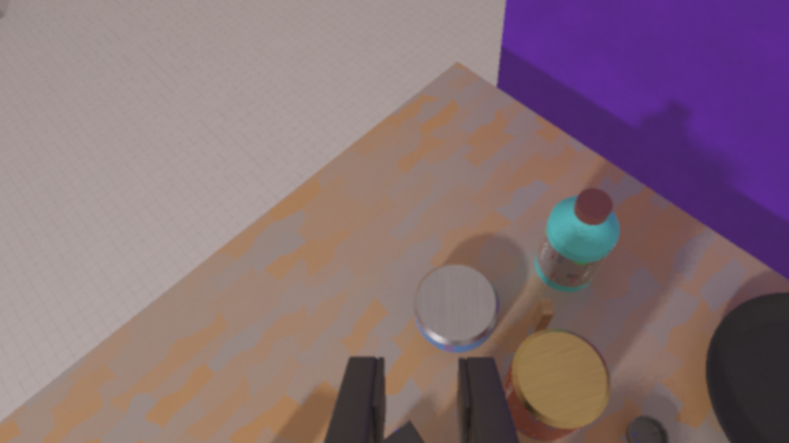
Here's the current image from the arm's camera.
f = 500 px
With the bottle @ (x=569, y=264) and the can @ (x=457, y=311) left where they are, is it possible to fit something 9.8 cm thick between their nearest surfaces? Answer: No
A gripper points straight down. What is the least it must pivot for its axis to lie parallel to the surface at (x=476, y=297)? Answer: About 90°
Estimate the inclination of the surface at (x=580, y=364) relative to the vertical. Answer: About 90°
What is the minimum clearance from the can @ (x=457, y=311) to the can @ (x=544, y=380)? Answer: About 3.5 cm
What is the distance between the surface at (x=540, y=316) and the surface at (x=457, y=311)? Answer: About 7.9 cm
